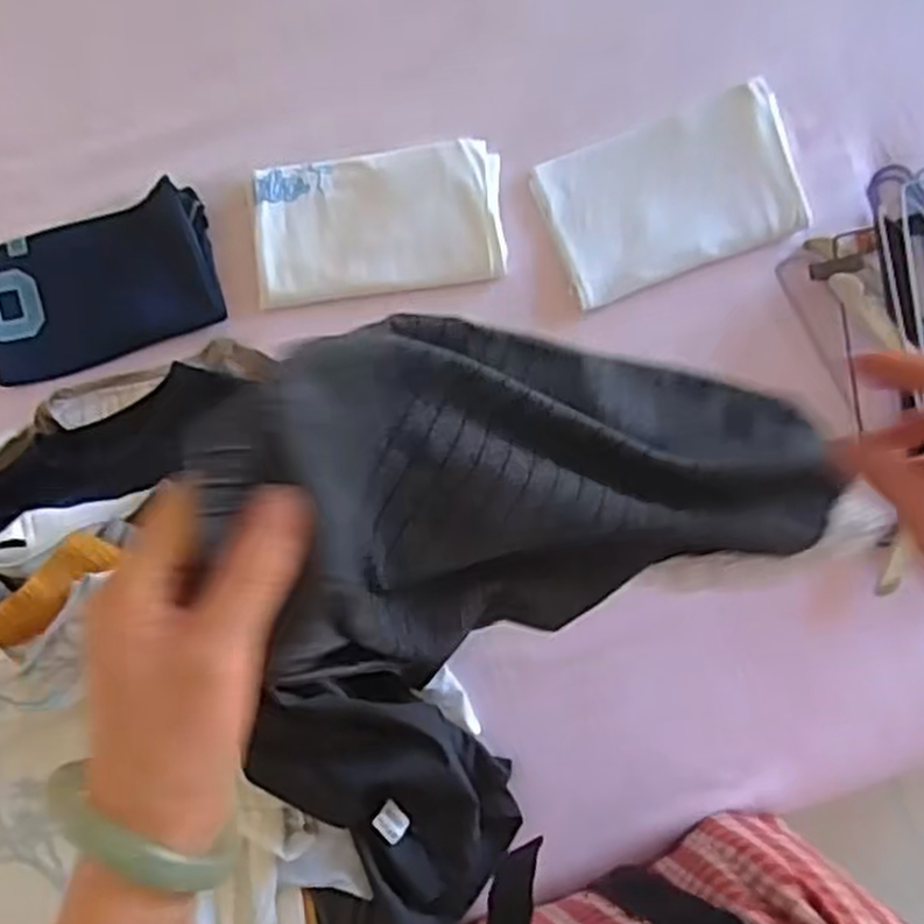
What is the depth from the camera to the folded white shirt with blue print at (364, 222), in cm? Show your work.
Edges: (254, 238), (500, 208)
Physical span across the view ≈ 24.6 cm
Span in the image = √((500 − 254)² + (238 − 208)²) = 248 px
Focal length ≈ 880 px
Distance from the camera = focal length × physical span ÷ span in the image = 880 × 24.6 ÷ 248 = 87.3 cm
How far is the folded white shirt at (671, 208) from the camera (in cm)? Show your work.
Edges: (555, 242), (790, 148)
Physical span across the view ≈ 24.9 cm
Span in the image = √((790 − 555)² + (242 − 148)²) = 253 px
Distance from the camera = focal length × physical span ÷ span in the image = 880 × 24.9 ÷ 253 = 86.6 cm
